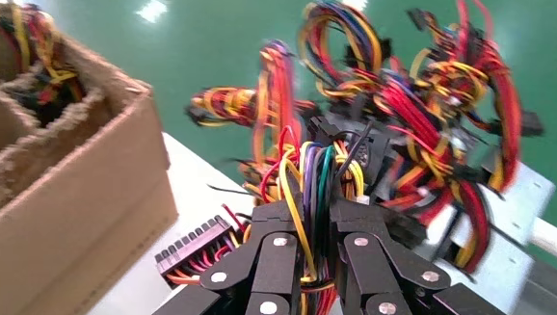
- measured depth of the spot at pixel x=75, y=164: 41.6 centimeters
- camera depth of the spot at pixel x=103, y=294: 62.0 centimeters
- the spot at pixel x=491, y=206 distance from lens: 35.4 centimeters
